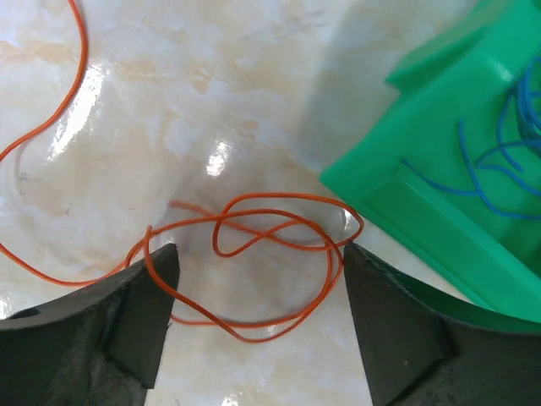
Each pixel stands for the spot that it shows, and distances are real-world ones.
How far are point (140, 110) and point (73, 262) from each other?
0.254ft

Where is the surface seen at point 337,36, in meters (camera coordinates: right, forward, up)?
(0.029, 0.140, 0.072)

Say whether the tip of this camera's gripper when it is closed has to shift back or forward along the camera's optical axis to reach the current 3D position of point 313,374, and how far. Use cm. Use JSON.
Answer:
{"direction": "forward", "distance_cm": 1.9}

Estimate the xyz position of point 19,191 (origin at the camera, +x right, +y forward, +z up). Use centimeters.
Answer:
(-11.3, 14.7, 0.6)

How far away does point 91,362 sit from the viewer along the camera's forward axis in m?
0.073

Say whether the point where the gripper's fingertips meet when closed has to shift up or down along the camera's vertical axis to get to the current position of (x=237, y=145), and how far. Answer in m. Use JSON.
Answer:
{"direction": "up", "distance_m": 0.047}

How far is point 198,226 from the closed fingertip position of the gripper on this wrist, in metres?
0.032

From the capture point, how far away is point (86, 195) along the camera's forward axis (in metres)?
0.148

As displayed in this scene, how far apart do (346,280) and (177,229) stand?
0.260ft

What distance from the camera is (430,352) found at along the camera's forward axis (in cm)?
7.3

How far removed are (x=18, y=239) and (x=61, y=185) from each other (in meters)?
0.034

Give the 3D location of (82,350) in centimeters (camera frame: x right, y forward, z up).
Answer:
(-4.0, 6.9, -3.1)

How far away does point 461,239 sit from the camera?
4.30 inches

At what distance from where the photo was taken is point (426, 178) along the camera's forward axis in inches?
5.80

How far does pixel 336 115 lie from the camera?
146 millimetres

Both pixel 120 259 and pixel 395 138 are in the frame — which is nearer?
pixel 395 138

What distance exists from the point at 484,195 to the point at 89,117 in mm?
180

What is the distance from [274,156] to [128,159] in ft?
0.211

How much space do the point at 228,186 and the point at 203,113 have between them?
0.110 feet

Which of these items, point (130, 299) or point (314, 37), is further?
point (314, 37)

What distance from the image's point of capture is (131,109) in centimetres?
14.2

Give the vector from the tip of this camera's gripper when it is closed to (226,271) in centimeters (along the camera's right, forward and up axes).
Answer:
(-1.7, 0.8, -1.1)

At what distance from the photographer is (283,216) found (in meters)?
0.153

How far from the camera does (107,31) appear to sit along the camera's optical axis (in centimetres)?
13.7

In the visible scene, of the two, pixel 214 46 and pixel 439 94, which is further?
pixel 214 46
